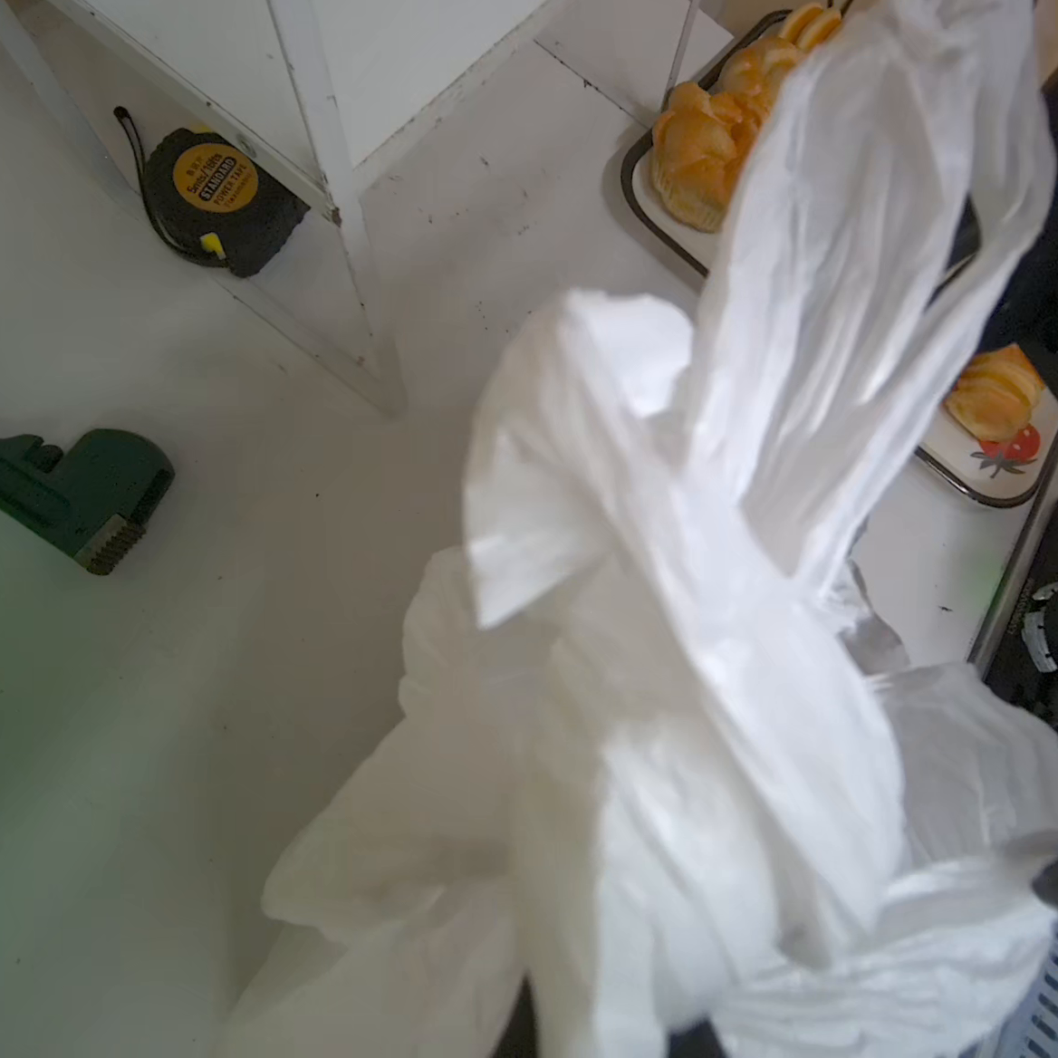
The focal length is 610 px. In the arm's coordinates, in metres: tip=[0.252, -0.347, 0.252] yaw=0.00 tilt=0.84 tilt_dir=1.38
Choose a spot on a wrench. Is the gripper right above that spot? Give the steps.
Wrench: pixel (25, 470)
Going straight down, the gripper lands at: (512, 790)
Gap right in the image: about -0.237 m
Gap up in the image: about 0.136 m
Image right, in the arm's axes = (cos(yaw), sin(yaw)) = (cos(0.00), sin(0.00)) = (1.000, 0.000)
Image up, in the arm's axes = (-sin(yaw), cos(yaw)) = (0.000, 1.000)
Move = gap right * image right + gap up * image up = -0.237 * (1.000, 0.000) + 0.136 * (0.000, 1.000) = (-0.237, 0.136) m
Goal = tip + move = (0.252, -0.347) + (-0.237, 0.136) = (0.015, -0.211) m
Length of the move = sqrt((-0.237)^2 + 0.136^2) = 0.273 m
Lined up (within 0.02 m)? 0.273 >= 0.02, so no
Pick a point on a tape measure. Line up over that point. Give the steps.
Tape measure: pixel (216, 203)
Going straight down, the gripper lands at: (512, 790)
Gap right in the image: about -0.176 m
Gap up in the image: about 0.279 m
Image right, in the arm's axes = (cos(yaw), sin(yaw)) = (cos(0.00), sin(0.00)) = (1.000, 0.000)
Image up, in the arm's axes = (-sin(yaw), cos(yaw)) = (0.000, 1.000)
Move = gap right * image right + gap up * image up = -0.176 * (1.000, 0.000) + 0.279 * (0.000, 1.000) = (-0.176, 0.279) m
Goal = tip + move = (0.252, -0.347) + (-0.176, 0.279) = (0.076, -0.068) m
Length of the move = sqrt((-0.176)^2 + 0.279^2) = 0.330 m
Lined up before the move (within 0.02 m)? 0.330 >= 0.02, so no
